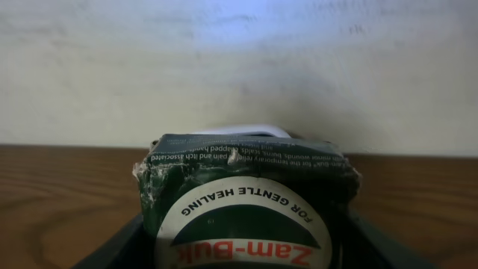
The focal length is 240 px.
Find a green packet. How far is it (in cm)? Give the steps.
Pixel: (244, 195)
Edge pixels: (141, 201), (348, 201)
Size in pixels = 348 − 141 = 207 px
True size ≈ 6.1 cm
Distance from the camera = focal length × true size / size in pixels = 240 × 6.1 / 207 = 7.1 cm
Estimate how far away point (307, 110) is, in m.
0.215
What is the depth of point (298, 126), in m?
0.231
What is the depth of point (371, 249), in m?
0.058
